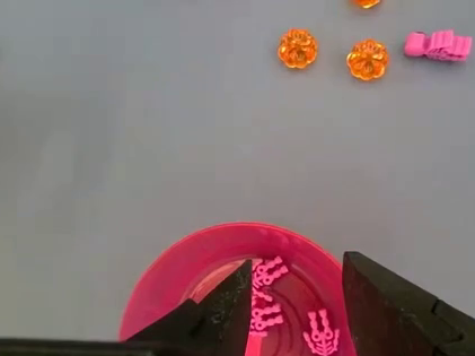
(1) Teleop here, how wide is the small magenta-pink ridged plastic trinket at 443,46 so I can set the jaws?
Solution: Probably around 1.5 centimetres.
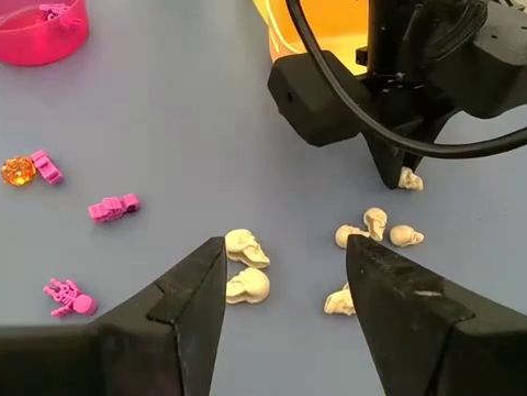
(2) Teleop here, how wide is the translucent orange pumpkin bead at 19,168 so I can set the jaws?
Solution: Probably around 2.6 centimetres.
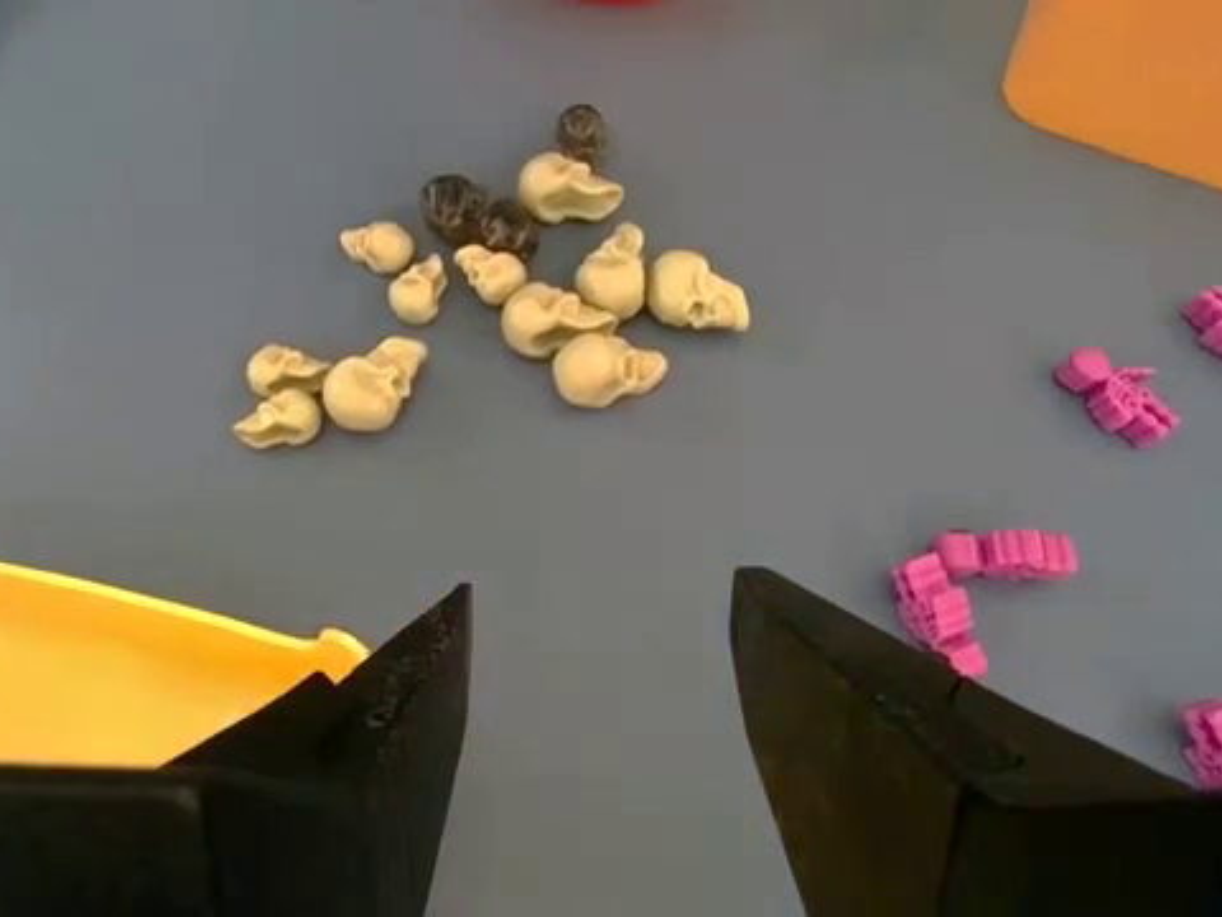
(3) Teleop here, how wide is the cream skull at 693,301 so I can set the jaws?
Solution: Probably around 2.9 centimetres.
